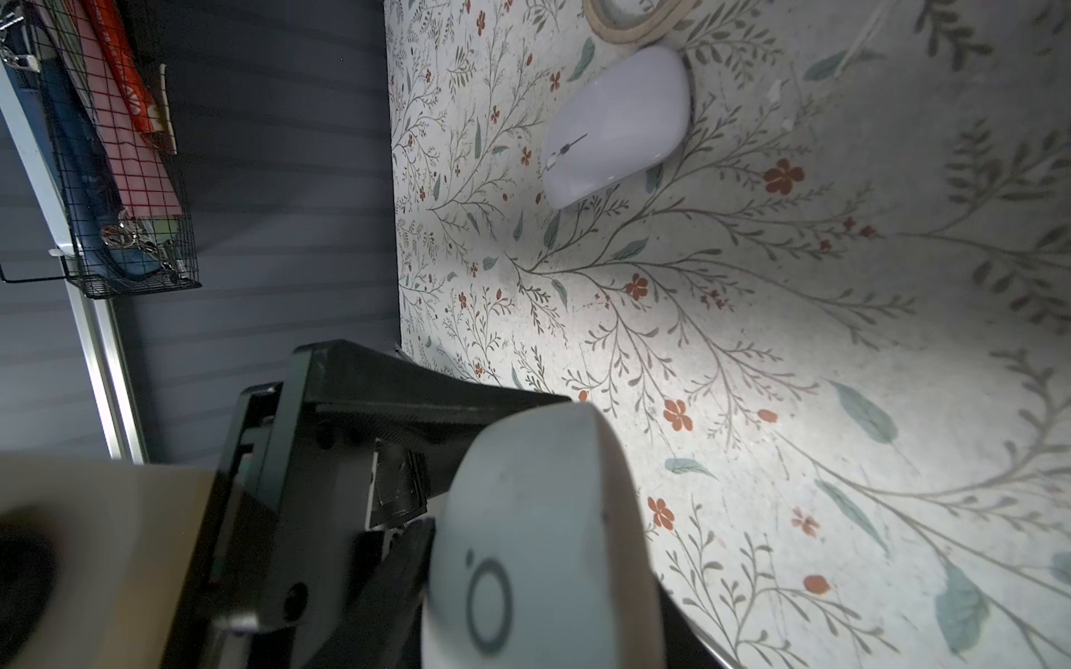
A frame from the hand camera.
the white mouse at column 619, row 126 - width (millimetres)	58
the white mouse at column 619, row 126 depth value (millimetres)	201
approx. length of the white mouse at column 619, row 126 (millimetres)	98
